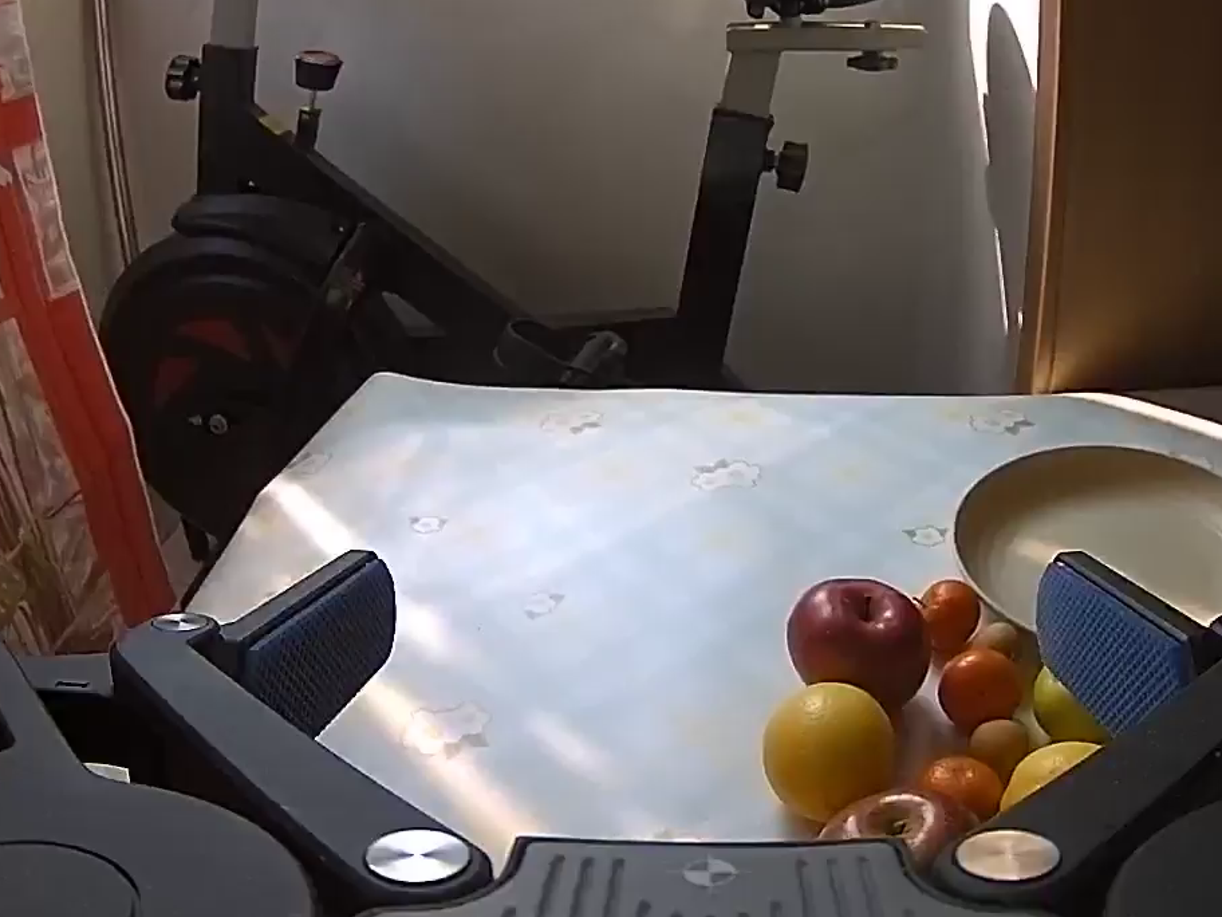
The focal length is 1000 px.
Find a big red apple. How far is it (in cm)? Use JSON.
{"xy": [852, 630], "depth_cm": 41.6}
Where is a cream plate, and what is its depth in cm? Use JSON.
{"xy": [1173, 527], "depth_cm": 53.9}
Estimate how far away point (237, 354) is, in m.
1.112
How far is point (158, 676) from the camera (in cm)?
7.8
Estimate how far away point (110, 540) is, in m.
0.829
